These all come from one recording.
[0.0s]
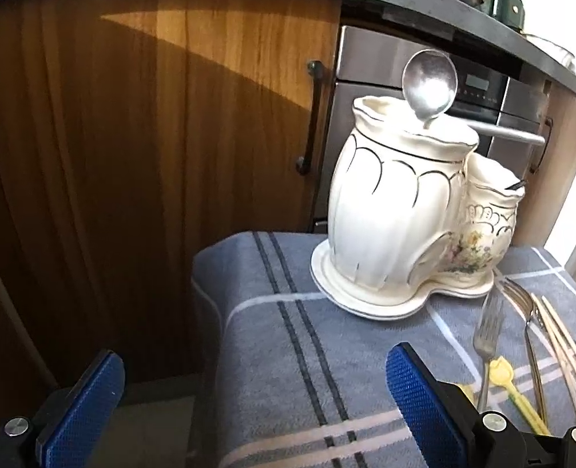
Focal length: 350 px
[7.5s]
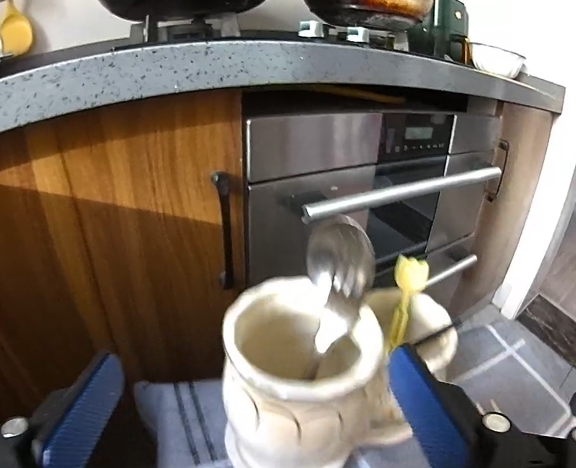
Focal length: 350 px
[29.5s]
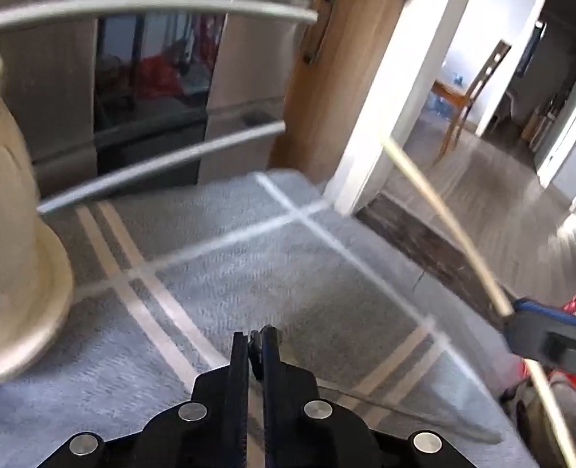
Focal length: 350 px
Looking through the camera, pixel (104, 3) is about 24 centimetres away.
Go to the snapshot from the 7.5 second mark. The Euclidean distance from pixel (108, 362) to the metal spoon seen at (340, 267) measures 13 centimetres.
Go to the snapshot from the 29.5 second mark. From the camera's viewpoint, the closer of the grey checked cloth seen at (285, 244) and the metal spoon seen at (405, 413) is the metal spoon.
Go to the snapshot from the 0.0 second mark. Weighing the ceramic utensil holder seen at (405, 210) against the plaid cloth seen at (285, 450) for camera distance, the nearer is the plaid cloth.
